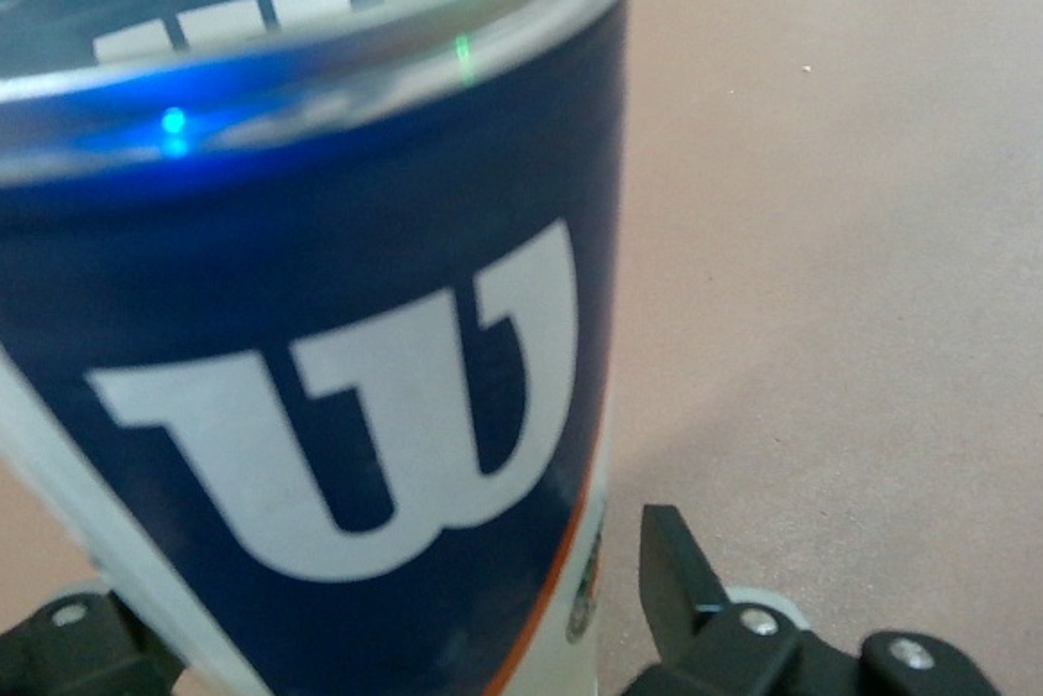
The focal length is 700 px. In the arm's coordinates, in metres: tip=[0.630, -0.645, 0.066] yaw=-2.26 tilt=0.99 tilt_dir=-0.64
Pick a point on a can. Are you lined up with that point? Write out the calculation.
Can: pixel (263, 115)
Spot straight below the gripper: (437, 545)
Error right in the picture ≈ -0.006 m
Error up in the picture ≈ -0.008 m (as if seen from straight overhead; perspective puts the point's pixel above the landing spot)
Picture right, in the arm's axes = (cos(yaw), sin(yaw)) = (cos(-2.26), sin(-2.26)) = (-0.636, -0.772)
Picture up, in the arm's axes = (-sin(yaw), cos(yaw)) = (0.772, -0.636)
Move = error right · picture right + error up · picture up = -0.006 · (-0.636, -0.772) + (-0.008) · (0.772, -0.636) = (-0.002, 0.010) m
Target = tip + move = (0.630, -0.645) + (-0.002, 0.010) = (0.628, -0.635) m
Length of the move = √((-0.002)² + 0.010²) = 0.010 m
Lined up (within 0.02 m)? 0.010 < 0.02, so yes
